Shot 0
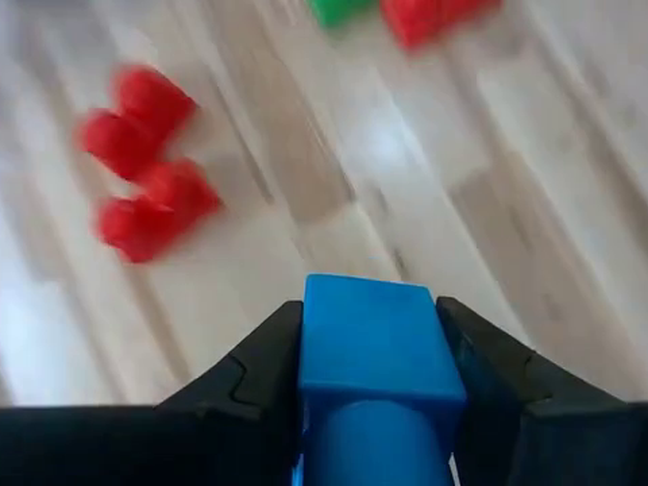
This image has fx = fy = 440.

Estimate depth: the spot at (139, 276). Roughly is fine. about 268 mm
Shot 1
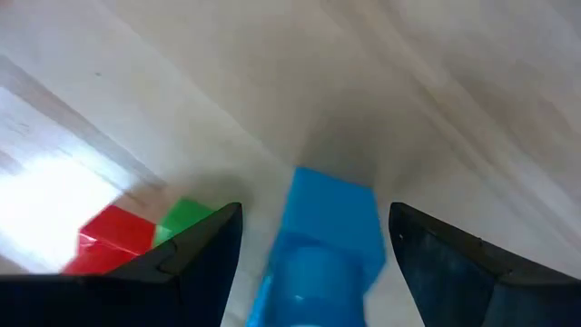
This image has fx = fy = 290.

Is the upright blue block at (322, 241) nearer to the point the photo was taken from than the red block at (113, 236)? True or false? true
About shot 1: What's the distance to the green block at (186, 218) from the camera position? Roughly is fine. about 120 mm
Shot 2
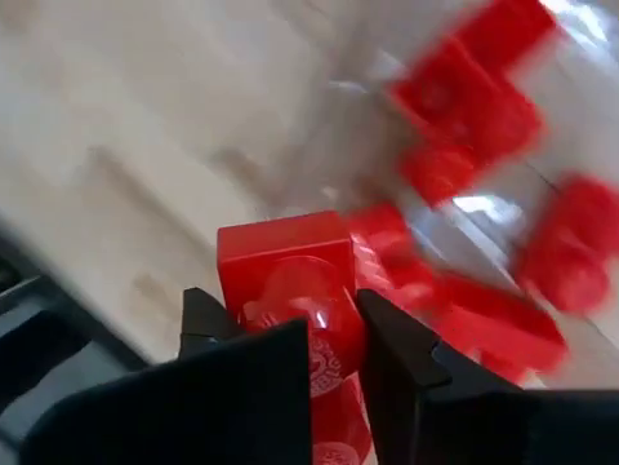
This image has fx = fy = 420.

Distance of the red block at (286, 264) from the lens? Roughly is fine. about 95 mm
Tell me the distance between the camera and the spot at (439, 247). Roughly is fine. about 233 mm
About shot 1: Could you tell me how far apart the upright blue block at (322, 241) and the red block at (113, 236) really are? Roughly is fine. about 93 mm
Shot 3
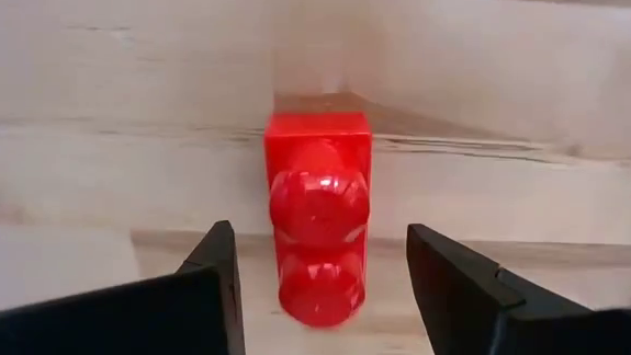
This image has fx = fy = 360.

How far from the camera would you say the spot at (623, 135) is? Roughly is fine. about 119 mm
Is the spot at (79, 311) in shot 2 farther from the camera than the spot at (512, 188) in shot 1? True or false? true
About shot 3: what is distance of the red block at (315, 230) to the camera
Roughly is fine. about 96 mm
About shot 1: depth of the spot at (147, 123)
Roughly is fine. about 116 mm
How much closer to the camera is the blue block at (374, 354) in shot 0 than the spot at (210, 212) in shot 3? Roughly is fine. 56 mm
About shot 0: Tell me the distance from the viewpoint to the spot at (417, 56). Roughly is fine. about 251 mm
